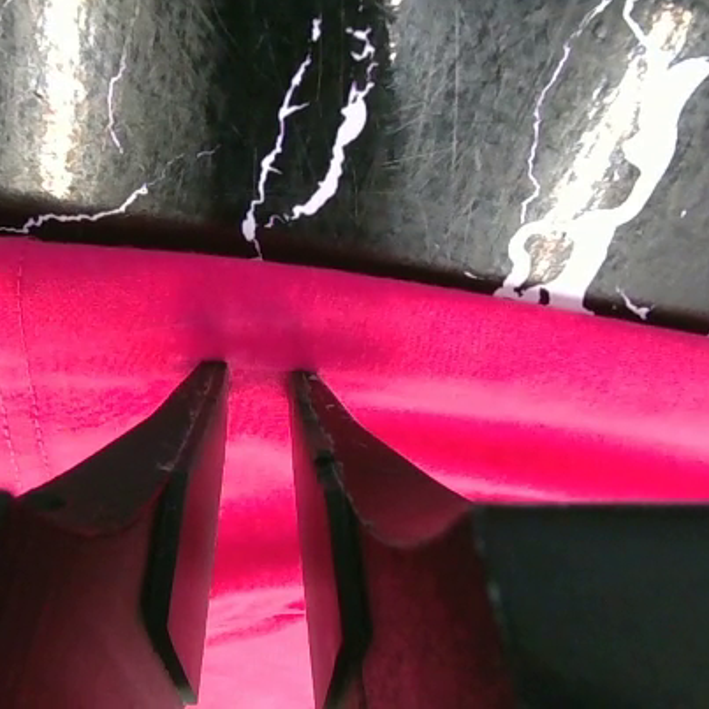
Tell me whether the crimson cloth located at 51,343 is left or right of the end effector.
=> Left!
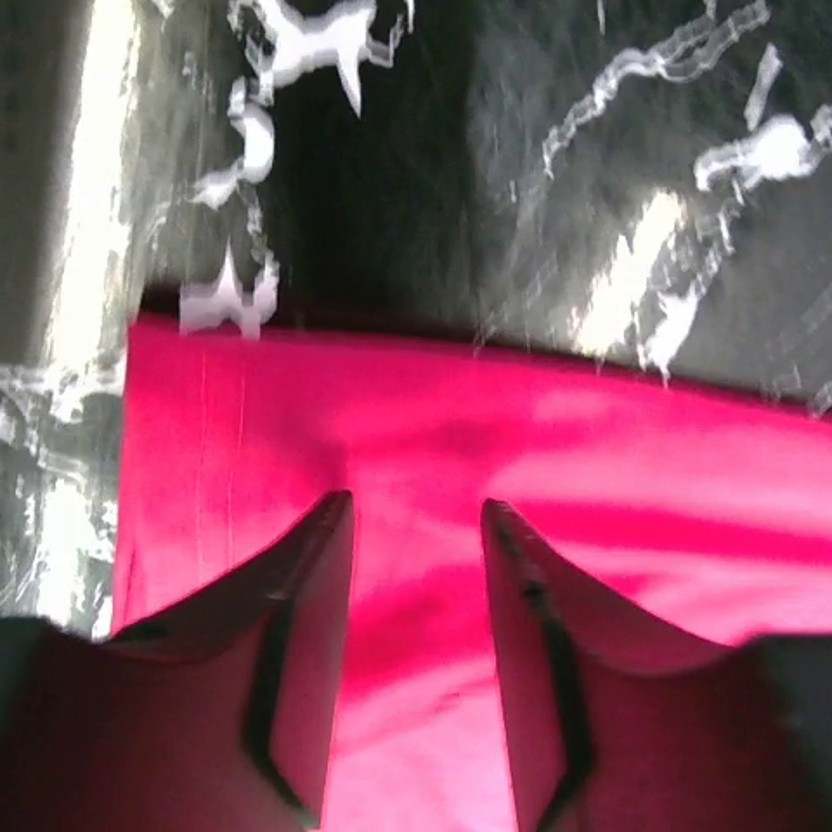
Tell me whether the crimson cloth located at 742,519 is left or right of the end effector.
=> Right!
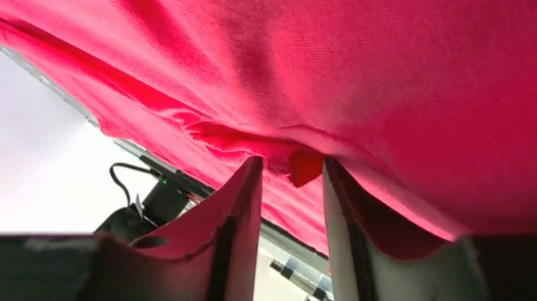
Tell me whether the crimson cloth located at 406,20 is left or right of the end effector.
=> Right!
